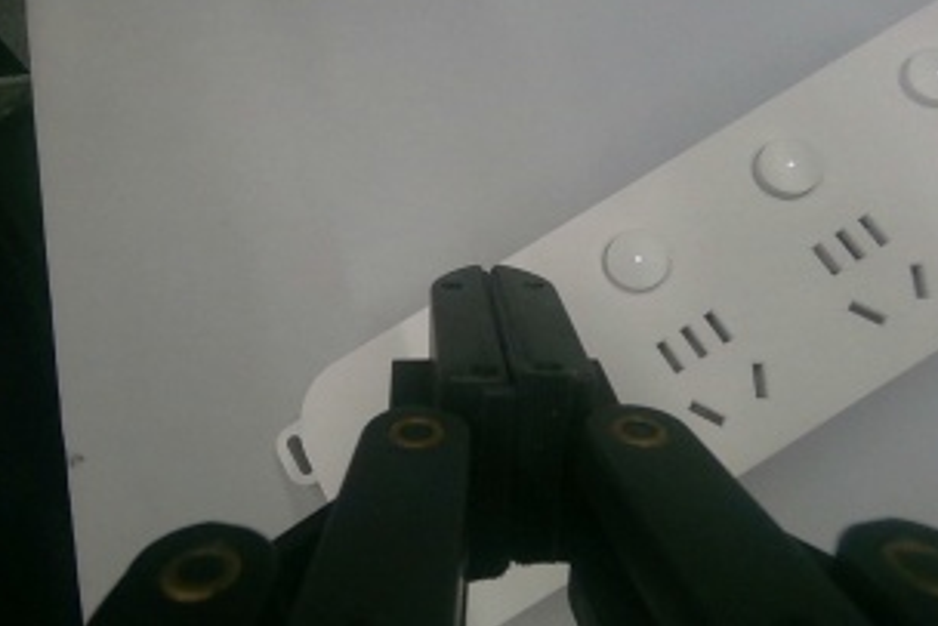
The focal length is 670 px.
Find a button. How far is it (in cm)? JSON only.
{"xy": [634, 257], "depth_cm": 15.7}
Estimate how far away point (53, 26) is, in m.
0.233
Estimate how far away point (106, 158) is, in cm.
21.7
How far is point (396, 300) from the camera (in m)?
0.195
